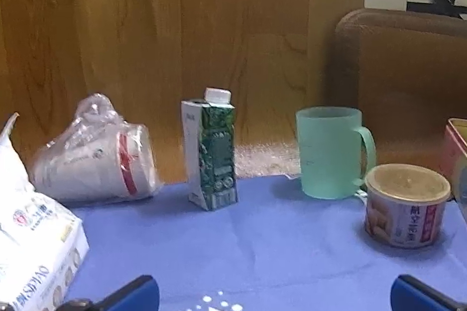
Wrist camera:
To make space for a caption beside the green mug, away from the white soft tissue pack, should the image be padded on the left or right edge?
[A] left
[B] right
Answer:
[B] right
If the robot exchanged the positions of the white soft tissue pack and the green mug, would the white soft tissue pack appear on the left or right of the green mug?
[A] left
[B] right
Answer:
[B] right
If the gripper traveled in a straight line from the camera to each object, which trip would be shorter, the green mug or the white soft tissue pack?
[A] the white soft tissue pack
[B] the green mug
Answer:
[A] the white soft tissue pack
In a depth map where nearer surfaces are rendered brighter, which of the white soft tissue pack or the green mug would appear brighter?
[A] the green mug
[B] the white soft tissue pack
Answer:
[B] the white soft tissue pack
